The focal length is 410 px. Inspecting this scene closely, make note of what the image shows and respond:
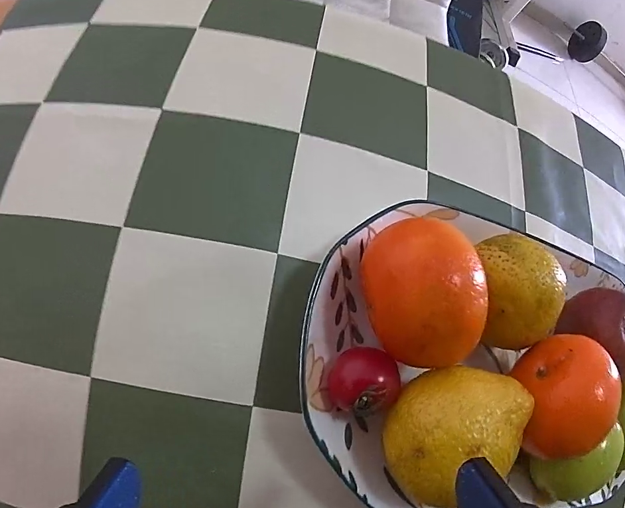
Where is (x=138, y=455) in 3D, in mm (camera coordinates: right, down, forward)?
(-81, 90, 159)

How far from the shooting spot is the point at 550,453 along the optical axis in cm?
14.7

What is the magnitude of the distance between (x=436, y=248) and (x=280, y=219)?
88mm

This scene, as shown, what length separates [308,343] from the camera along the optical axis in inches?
6.44

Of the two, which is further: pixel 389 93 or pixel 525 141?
pixel 525 141

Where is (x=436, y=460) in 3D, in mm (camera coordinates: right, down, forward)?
(47, 74, 131)

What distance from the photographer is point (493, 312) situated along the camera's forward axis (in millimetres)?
172

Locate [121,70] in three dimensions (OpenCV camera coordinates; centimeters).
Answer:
(-11.4, -12.1, 21.7)

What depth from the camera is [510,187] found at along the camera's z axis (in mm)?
259

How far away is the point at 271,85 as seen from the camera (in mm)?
234

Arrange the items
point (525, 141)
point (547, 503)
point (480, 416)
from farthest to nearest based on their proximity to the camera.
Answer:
1. point (525, 141)
2. point (547, 503)
3. point (480, 416)

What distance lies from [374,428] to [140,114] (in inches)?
8.28

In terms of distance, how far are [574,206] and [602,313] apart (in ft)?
0.408

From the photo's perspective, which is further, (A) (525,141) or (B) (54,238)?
(A) (525,141)

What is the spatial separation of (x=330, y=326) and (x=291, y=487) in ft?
0.265

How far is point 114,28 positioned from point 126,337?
211 millimetres

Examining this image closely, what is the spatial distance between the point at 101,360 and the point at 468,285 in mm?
164

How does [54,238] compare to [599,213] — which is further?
[599,213]

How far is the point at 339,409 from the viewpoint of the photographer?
6.76 inches

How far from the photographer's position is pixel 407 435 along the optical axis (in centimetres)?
14.2

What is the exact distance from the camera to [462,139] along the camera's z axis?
26.0 cm

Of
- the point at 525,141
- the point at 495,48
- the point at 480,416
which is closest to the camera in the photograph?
the point at 480,416

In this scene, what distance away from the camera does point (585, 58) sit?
5.369 ft
